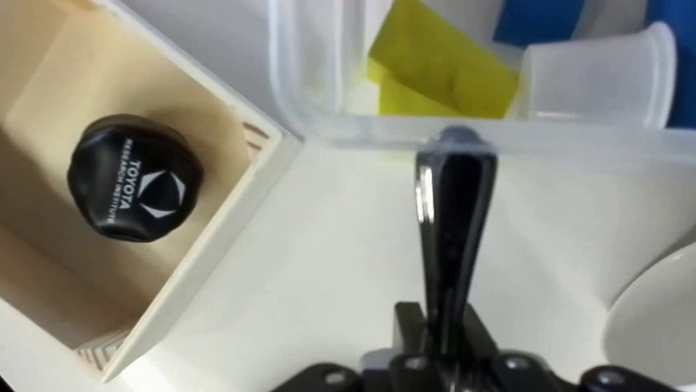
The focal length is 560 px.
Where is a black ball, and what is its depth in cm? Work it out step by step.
Pixel: (134, 179)
Opposite edges: (116, 239), (150, 122)
Span in the image = √((150 - 116)² + (239 - 122)²) = 122 px
True span ≈ 5.2 cm
Distance from the camera = focal length · true span / span in the image = 560 · 5.2 / 122 = 23.9 cm
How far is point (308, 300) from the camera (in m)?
0.292
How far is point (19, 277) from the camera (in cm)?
25.8
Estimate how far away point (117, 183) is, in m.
0.233
